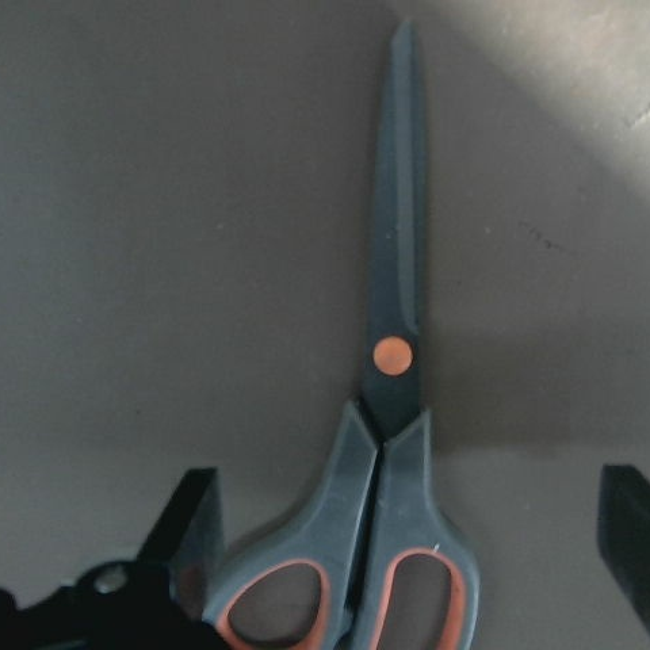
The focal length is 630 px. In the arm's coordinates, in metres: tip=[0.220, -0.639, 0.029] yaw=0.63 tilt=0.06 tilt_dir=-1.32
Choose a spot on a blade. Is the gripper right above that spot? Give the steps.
Blade: at (390, 396)
Where the gripper would land: (409, 463)
Gap right in the image ≈ -0.005 m
Gap up in the image ≈ 0.017 m
Image right, in the arm's axes = (cos(yaw), sin(yaw)) = (cos(0.63), sin(0.63)) = (0.808, 0.589)
Image up, in the arm's axes = (-sin(yaw), cos(yaw)) = (-0.589, 0.808)
Move = gap right × image right + gap up × image up = -0.005 × (0.808, 0.589) + 0.017 × (-0.589, 0.808) = (-0.014, 0.011) m
New position = tip + move = (0.220, -0.639) + (-0.014, 0.011) = (0.206, -0.628) m
Length of the move = √((-0.014)² + 0.011²) = 0.018 m
Lined up (within 0.02 m)? 0.018 < 0.02, so yes
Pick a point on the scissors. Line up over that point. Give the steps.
Scissors: at (370, 517)
Where the gripper would land: (409, 463)
Gap right in the image ≈ -0.011 m
Gap up in the image ≈ -0.018 m
Image right, in the arm's axes = (cos(yaw), sin(yaw)) = (cos(0.63), sin(0.63)) = (0.808, 0.589)
Image up, in the arm's axes = (-sin(yaw), cos(yaw)) = (-0.589, 0.808)
Move = gap right × image right + gap up × image up = -0.011 × (0.808, 0.589) + (-0.018) × (-0.589, 0.808) = (0.002, -0.021) m
New position = tip + move = (0.220, -0.639) + (0.002, -0.021) = (0.222, -0.660) m
Length of the move = √(0.002² + (-0.021)²) = 0.021 m
Lined up before the move (within 0.02 m)? 0.021 ≥ 0.02, so no
